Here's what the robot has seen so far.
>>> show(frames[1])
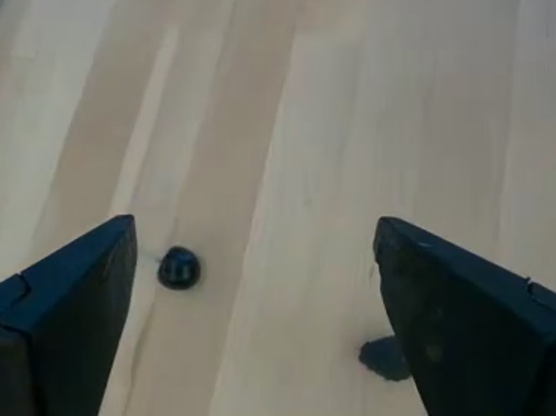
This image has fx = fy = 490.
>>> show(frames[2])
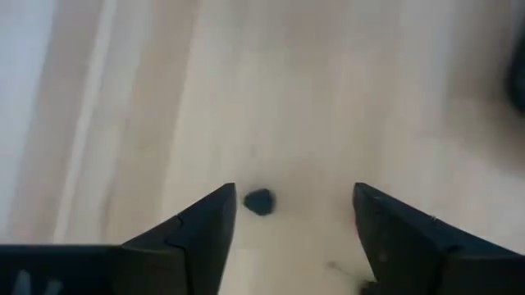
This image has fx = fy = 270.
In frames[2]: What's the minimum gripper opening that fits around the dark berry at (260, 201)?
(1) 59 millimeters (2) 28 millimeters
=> (2)
